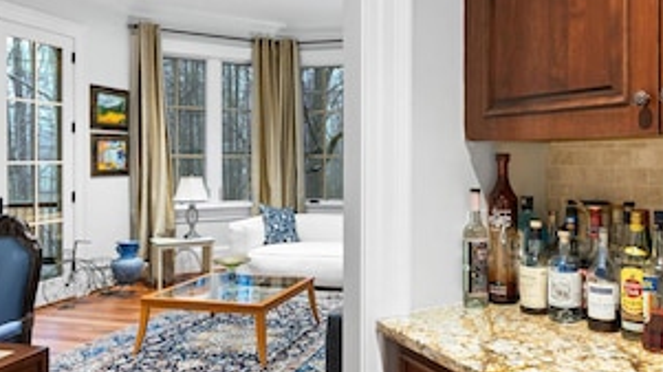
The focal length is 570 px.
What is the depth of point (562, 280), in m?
1.456
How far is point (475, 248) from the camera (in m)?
1.611
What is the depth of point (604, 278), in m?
1.373
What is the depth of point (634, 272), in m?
1.326
